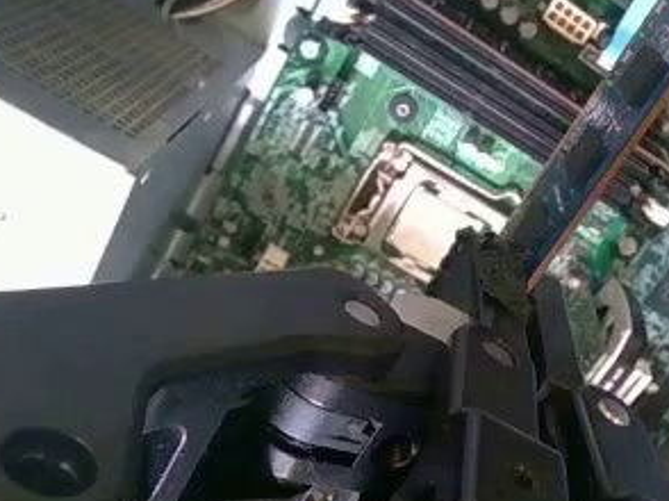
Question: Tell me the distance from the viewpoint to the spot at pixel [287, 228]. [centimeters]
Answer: 40.9 cm

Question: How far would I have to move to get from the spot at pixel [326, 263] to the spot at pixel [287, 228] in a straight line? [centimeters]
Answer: 2.3 cm

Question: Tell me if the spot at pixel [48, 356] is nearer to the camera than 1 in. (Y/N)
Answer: N

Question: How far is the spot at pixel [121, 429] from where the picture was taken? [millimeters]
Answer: 76 mm

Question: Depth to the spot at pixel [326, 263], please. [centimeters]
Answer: 41.4 cm

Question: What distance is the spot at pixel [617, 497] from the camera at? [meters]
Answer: 0.094 m

